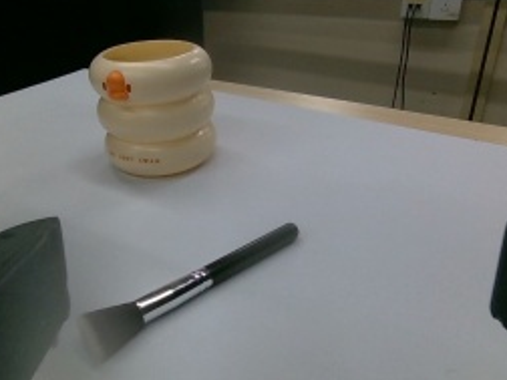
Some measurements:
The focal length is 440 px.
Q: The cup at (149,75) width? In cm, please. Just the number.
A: 10.0
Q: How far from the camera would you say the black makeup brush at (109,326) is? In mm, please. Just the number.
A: 226
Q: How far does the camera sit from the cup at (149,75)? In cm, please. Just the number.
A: 33.1
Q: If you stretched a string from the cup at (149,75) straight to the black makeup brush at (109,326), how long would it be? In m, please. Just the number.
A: 0.192
